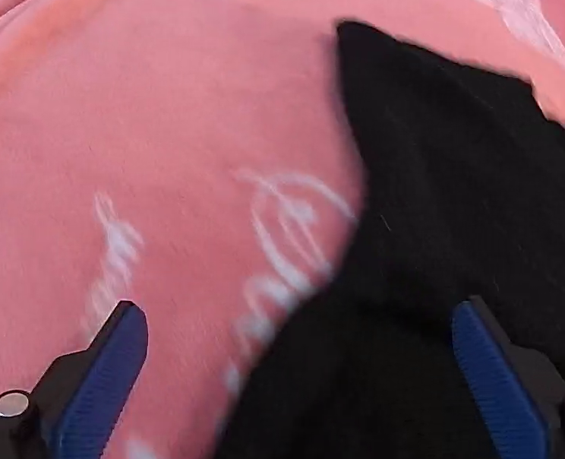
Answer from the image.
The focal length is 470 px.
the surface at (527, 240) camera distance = 7 inches
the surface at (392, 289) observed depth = 6 inches
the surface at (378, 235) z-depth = 6 inches
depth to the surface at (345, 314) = 6 inches
